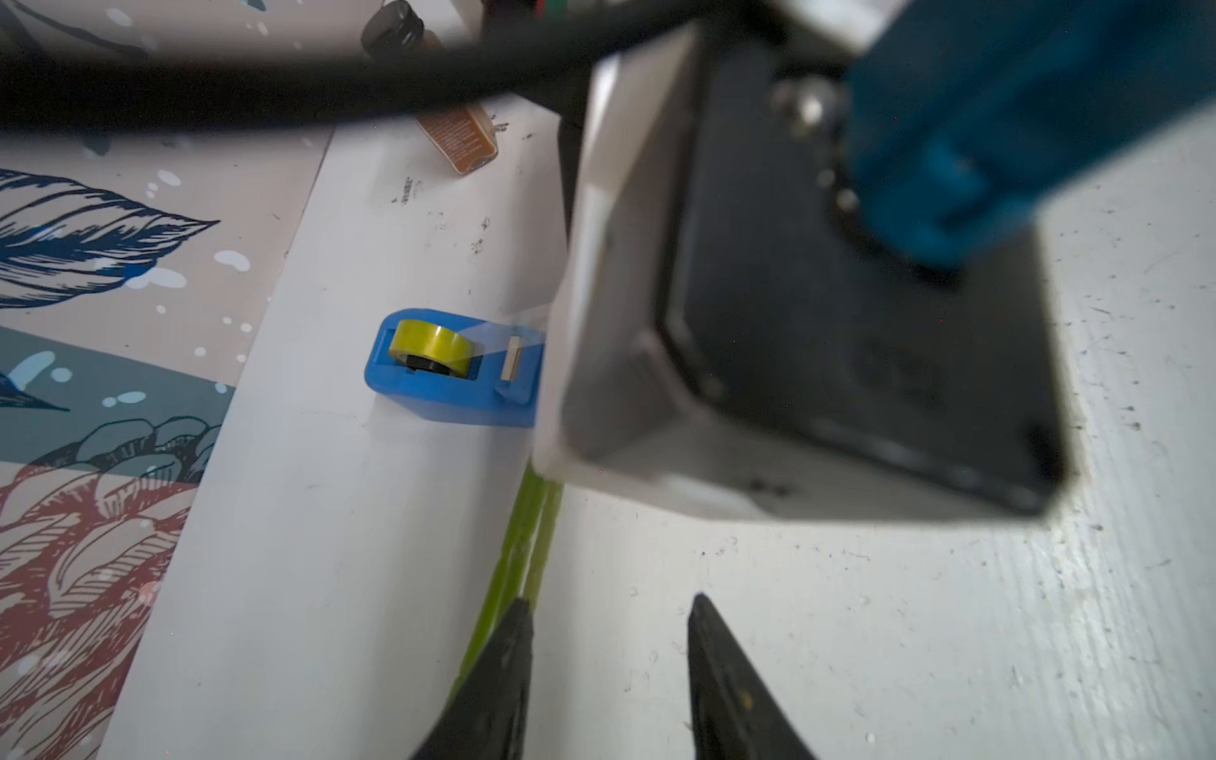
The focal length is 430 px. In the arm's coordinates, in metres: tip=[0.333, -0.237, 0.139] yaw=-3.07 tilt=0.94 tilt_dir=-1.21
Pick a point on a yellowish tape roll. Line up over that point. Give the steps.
Yellowish tape roll: at (424, 341)
Where the gripper would land: (703, 592)
Error right in the picture: about -0.134 m
Error up in the picture: about 0.121 m
Picture right, in the arm's axes = (cos(yaw), sin(yaw)) = (cos(-3.07), sin(-3.07)) = (-0.997, -0.072)
Picture up, in the arm's axes = (-sin(yaw), cos(yaw)) = (0.072, -0.997)
Move = error right * picture right + error up * picture up = -0.134 * (-0.997, -0.072) + 0.121 * (0.072, -0.997) = (0.142, -0.111) m
New position = tip + move = (0.333, -0.237) + (0.142, -0.111) = (0.475, -0.348) m
Length of the move = sqrt(0.142^2 + (-0.111)^2) = 0.180 m
Already lined up (within 0.02 m)? 0.180 >= 0.02, so no
